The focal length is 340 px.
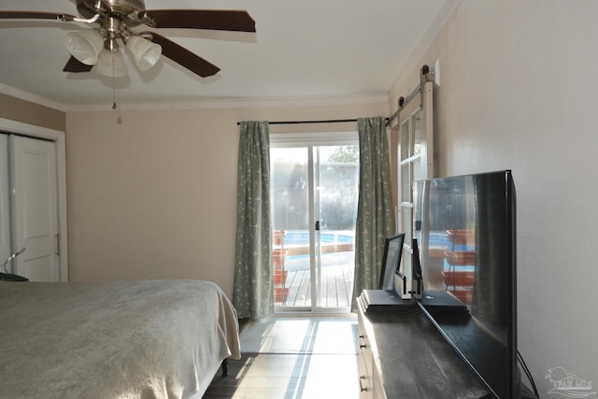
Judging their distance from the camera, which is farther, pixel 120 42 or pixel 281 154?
pixel 281 154

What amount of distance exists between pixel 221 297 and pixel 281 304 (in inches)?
61.3

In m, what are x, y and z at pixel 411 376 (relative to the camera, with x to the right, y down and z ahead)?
(0.38, 0.60, 1.15)

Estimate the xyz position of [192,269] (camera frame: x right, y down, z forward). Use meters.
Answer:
(-1.23, 0.80, 3.91)

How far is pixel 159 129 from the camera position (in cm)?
390

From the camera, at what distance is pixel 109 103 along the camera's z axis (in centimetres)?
391

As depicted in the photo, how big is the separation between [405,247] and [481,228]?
1923 mm

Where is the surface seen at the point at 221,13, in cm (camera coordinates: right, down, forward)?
(-29, -69, 126)

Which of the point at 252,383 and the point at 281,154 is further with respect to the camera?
the point at 281,154

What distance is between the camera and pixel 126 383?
1.40 metres

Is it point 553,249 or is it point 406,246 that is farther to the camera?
point 406,246

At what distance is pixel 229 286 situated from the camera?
3.88 metres

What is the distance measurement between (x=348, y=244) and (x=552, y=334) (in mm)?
2869

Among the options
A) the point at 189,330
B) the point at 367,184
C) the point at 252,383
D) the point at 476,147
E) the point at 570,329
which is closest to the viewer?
the point at 570,329

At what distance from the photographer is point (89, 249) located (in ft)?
13.1

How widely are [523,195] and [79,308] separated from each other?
2.32m

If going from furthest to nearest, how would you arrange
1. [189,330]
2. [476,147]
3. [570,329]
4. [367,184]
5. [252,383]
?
1. [367,184]
2. [252,383]
3. [189,330]
4. [476,147]
5. [570,329]

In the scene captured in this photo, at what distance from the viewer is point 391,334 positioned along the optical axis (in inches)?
58.6

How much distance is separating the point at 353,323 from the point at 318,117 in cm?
226

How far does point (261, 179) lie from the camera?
147 inches

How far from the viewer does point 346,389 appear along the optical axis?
7.96 feet

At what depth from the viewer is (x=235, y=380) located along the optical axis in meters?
2.57

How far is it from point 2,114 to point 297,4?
3053 millimetres
